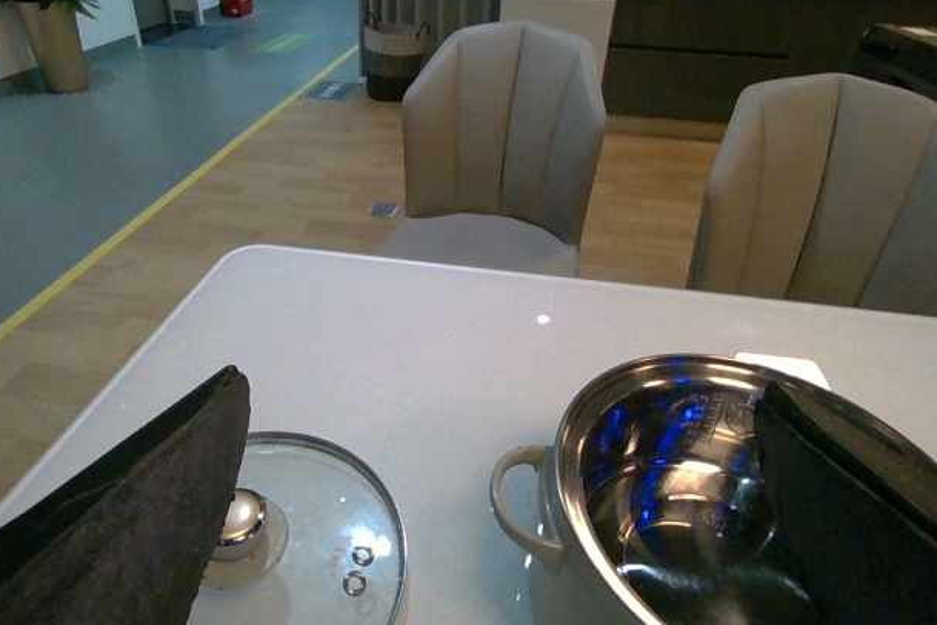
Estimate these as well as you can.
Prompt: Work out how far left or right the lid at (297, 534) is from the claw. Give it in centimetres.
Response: 11.9 centimetres to the left

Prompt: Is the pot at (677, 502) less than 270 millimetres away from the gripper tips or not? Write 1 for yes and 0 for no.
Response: 0

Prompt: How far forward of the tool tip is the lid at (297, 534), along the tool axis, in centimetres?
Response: 22.1 centimetres

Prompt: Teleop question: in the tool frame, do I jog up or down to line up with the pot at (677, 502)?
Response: down

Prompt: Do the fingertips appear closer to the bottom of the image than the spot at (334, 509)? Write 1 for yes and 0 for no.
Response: 0

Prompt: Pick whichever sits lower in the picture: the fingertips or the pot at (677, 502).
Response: the pot at (677, 502)

